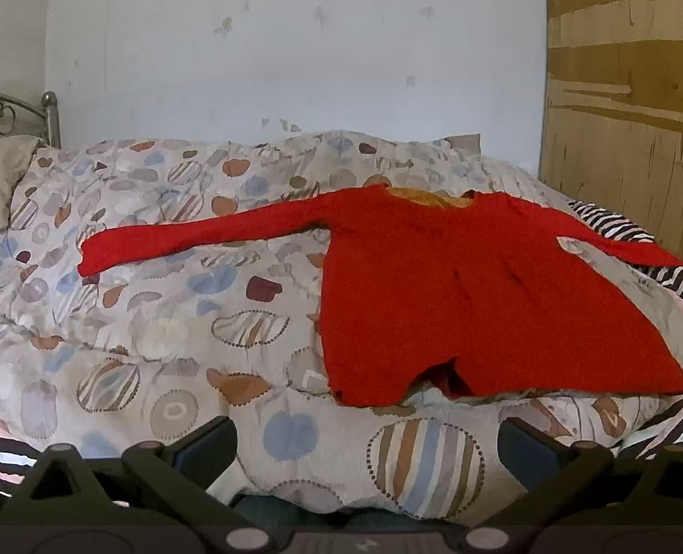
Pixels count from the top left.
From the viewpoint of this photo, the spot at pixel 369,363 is 33 cm away.
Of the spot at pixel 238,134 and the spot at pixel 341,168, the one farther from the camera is the spot at pixel 238,134.
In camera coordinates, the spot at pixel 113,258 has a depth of 58 cm.
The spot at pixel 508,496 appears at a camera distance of 24 cm.
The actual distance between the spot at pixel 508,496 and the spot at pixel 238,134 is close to 172 cm.
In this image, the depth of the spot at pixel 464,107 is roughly 161 cm.
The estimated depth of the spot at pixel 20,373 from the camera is 37 cm.
